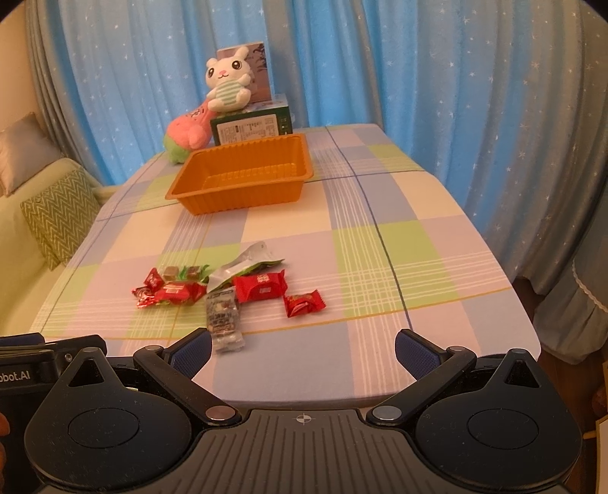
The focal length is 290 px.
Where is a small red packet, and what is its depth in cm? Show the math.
Position in the image: (309, 302)
Endpoints: (285, 306), (322, 299)
Size in the image = sqrt((322 - 285)^2 + (306 - 299)^2) = 38 px
Physical size ≈ 4.5 cm
Distance = focal length * physical size / size in the image = 290 * 4.5 / 38 = 34.3 cm
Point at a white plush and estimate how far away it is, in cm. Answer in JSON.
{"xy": [228, 76], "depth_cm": 59.3}
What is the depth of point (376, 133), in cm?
78.3
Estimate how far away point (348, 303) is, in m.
0.340
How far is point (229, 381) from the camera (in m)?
0.277
